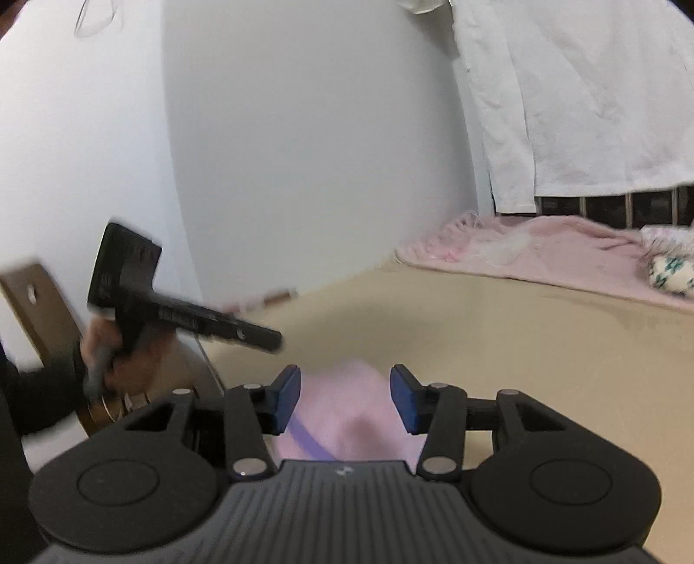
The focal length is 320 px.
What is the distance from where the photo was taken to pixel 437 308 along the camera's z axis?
1.548ft

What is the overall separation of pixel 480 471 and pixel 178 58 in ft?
2.30

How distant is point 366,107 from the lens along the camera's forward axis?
680 mm

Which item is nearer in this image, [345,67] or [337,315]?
[337,315]

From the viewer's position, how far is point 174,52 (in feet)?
1.38

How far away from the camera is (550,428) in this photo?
66 mm

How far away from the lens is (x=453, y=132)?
864 mm

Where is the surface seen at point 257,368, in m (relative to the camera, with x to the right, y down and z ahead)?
(-0.109, 0.090, 0.381)

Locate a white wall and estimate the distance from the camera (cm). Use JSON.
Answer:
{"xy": [260, 152], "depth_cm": 57.3}

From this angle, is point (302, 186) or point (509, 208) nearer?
point (302, 186)

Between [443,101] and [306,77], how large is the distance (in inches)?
17.94

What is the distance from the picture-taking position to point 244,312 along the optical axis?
1.879ft

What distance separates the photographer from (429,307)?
1.562 ft

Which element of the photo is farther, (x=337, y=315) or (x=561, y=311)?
(x=337, y=315)

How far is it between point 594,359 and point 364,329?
297 millimetres

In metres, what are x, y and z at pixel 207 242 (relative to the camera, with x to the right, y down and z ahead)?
(-0.260, -0.098, 0.559)

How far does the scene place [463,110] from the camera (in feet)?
2.87

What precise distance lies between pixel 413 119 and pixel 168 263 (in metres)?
0.70
